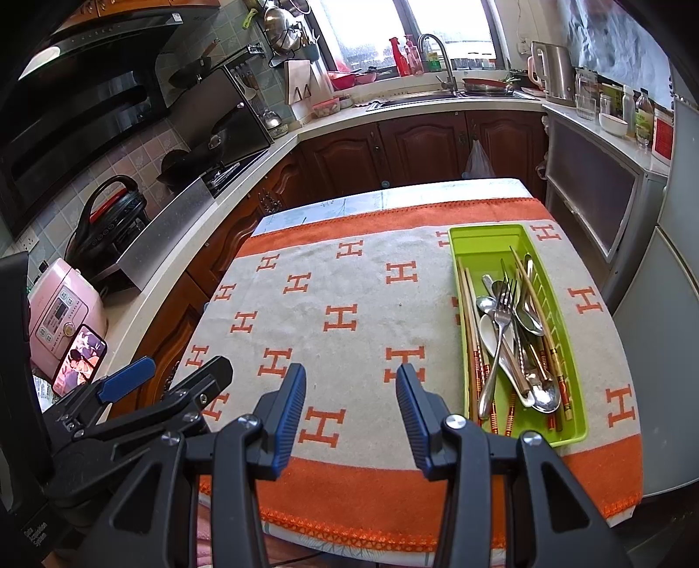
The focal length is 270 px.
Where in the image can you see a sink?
[437, 94]

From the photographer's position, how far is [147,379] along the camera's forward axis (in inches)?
6.38

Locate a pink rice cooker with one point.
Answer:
(66, 310)

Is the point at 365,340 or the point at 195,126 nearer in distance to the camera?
the point at 365,340

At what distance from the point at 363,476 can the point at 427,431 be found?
0.647 ft

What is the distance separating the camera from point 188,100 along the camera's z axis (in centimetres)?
76.4

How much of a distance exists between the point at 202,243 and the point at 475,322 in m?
0.594

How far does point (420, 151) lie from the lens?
3.182ft

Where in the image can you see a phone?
[81,358]

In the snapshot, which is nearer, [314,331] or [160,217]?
[314,331]

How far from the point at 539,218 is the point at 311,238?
17.64 inches

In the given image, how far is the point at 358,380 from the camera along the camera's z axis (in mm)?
299

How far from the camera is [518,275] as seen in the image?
313 millimetres

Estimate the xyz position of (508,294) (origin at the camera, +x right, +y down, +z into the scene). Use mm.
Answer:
(191, -8, 284)

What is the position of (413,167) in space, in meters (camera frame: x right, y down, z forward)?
(0.274, -0.580, 1.032)

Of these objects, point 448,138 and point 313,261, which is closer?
point 313,261

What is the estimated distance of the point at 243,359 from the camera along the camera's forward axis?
14.57 inches

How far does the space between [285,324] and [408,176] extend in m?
0.962

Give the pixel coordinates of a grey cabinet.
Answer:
[603,192]

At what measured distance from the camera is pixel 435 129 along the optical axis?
2.892 feet

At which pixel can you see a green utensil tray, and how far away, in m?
(489, 238), 0.347 m

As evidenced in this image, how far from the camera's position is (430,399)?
94 millimetres
